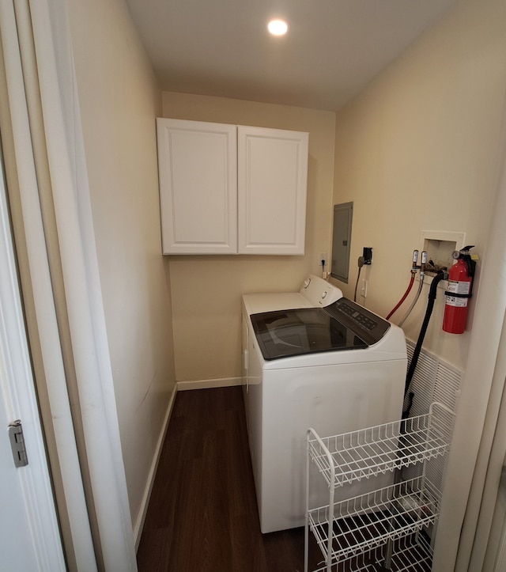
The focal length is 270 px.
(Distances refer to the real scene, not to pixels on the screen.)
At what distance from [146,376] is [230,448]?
87cm

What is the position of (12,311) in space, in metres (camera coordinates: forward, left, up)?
(0.63, 0.57, -0.06)

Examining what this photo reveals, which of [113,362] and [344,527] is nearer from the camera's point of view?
[113,362]

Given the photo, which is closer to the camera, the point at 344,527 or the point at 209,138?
the point at 344,527

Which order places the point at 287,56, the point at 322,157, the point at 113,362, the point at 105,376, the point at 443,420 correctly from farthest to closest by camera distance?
the point at 322,157, the point at 287,56, the point at 443,420, the point at 113,362, the point at 105,376

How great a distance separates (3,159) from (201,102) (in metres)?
1.93

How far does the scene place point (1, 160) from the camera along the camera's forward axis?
625 mm

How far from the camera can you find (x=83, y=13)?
90 centimetres

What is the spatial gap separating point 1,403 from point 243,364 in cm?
183

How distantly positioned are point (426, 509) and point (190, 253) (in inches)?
81.6

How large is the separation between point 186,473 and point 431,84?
262 cm

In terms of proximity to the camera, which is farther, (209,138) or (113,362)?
(209,138)

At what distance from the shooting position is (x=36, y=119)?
633mm

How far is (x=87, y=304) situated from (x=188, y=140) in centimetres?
160

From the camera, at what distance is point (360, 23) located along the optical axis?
1.36 metres

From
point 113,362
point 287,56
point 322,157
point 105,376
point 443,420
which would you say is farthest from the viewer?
point 322,157

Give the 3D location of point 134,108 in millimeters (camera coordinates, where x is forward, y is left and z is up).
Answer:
(1409, 625, 937)

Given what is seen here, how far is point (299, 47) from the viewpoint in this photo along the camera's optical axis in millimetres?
1558

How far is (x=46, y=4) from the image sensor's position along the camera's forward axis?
1.98 ft

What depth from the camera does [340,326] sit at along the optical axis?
158 cm

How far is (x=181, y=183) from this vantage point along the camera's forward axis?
194cm

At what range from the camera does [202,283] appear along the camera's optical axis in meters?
2.43

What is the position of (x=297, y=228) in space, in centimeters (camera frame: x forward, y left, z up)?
(215, -36, 47)
